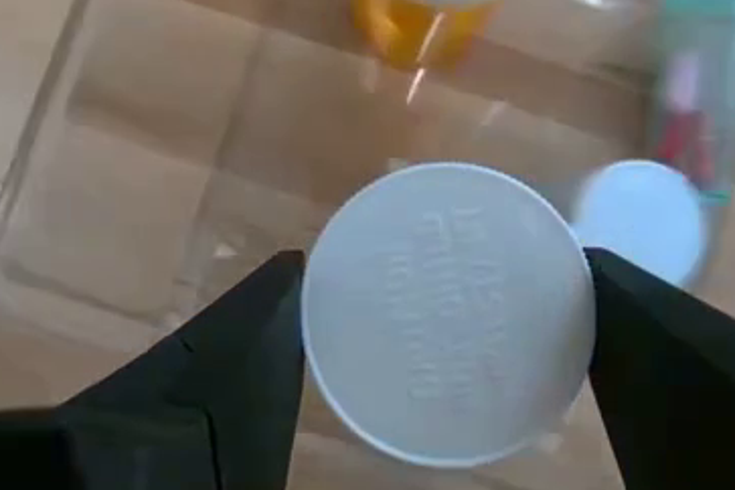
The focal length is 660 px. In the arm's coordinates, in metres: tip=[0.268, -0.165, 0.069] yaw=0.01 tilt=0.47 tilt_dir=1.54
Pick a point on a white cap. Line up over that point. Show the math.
White cap: pixel (448, 296)
Going straight down, the gripper lands at: (450, 276)
Error right in the image ≈ -0.002 m
Error up in the image ≈ -0.002 m
Image right, in the arm's axes = (cos(yaw), sin(yaw)) = (cos(0.01), sin(0.01)) = (1.000, 0.010)
Image up, in the arm's axes = (-sin(yaw), cos(yaw)) = (-0.010, 1.000)
Move = error right × image right + error up × image up = -0.002 × (1.000, 0.010) + (-0.002) × (-0.010, 1.000) = (-0.002, -0.002) m
Target = tip + move = (0.268, -0.165) + (-0.002, -0.002) = (0.266, -0.167) m
Distance to move = √((-0.002)² + (-0.002)²) = 0.003 m
Lined up to begin with (within 0.02 m)? 0.003 < 0.02, so yes
